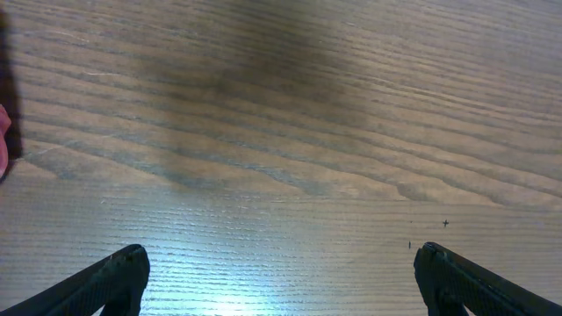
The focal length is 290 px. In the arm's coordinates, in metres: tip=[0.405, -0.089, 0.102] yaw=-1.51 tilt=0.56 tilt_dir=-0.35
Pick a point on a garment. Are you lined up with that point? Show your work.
Garment: at (4, 119)
Where the gripper would land: (243, 214)
Offset right in the picture ≈ -0.140 m
Offset up in the picture ≈ 0.058 m
Picture right, in the arm's axes = (cos(yaw), sin(yaw)) = (cos(-1.51), sin(-1.51)) = (0.061, -0.998)
Picture up, in the arm's axes = (-sin(yaw), cos(yaw)) = (0.998, 0.061)
Move = offset right × picture right + offset up × picture up = -0.140 × (0.061, -0.998) + 0.058 × (0.998, 0.061) = (0.049, 0.143) m
Target = tip + move = (0.405, -0.089) + (0.049, 0.143) = (0.454, 0.054) m
Distance to move = √(0.049² + 0.143²) = 0.151 m
Lined up (within 0.02 m)? 0.151 ≥ 0.02, so no
